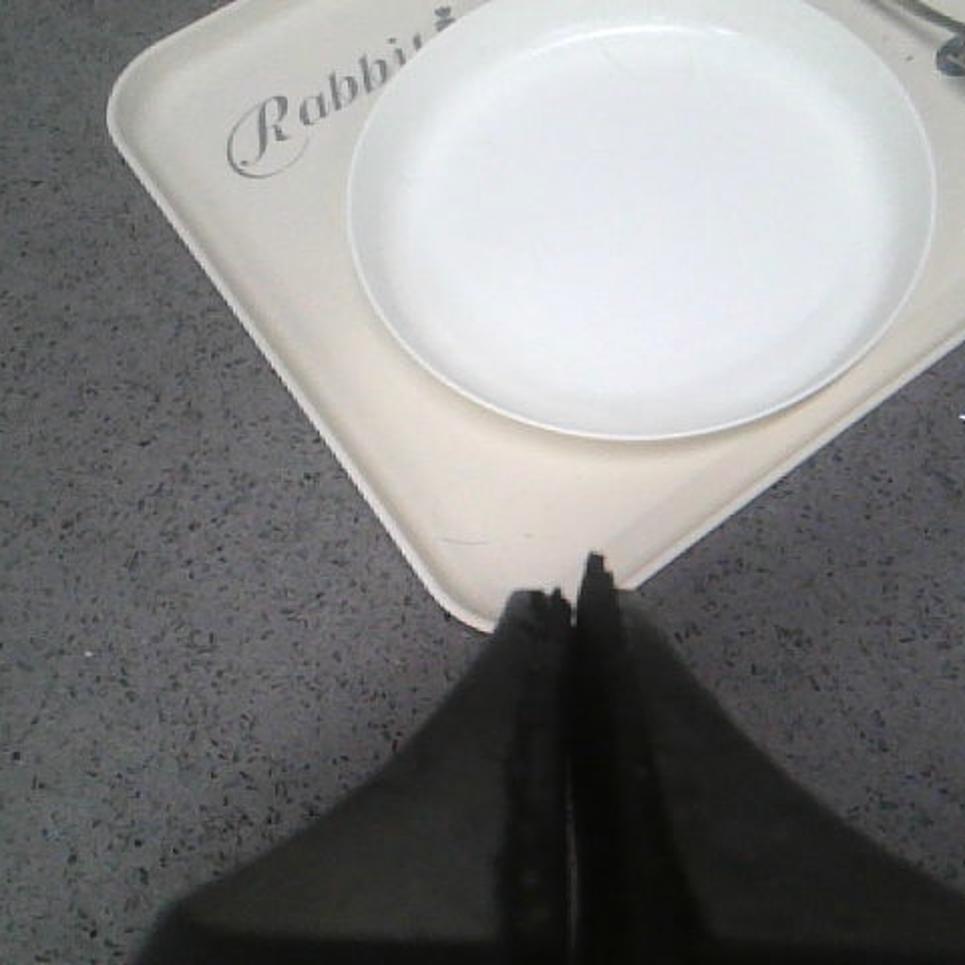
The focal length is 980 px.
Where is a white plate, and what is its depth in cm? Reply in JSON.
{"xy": [642, 220], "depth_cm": 32.8}
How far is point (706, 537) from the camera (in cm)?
28.2
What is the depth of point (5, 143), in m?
0.36
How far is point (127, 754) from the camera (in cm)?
26.7
